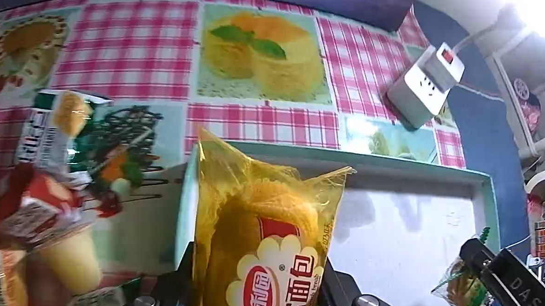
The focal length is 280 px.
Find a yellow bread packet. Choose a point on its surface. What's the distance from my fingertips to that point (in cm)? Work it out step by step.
Where the fingertips would meet: at (251, 250), depth ≈ 13.1 cm
Yellow bread packet: at (265, 223), depth ≈ 8.4 cm
Forward = object depth − fingertip depth = 8.4 − 13.1 = -4.7 cm
Right of the fingertips ≈ 0.4 cm
Down from the fingertips ≈ -2.1 cm
Straight-line distance = √(forward² + right² + down²) = √((-4.7)² + 0.4² + (-2.1)²) = 5.2 cm
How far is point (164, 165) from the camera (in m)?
0.192
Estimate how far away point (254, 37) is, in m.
0.240
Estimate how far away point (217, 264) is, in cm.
8.5
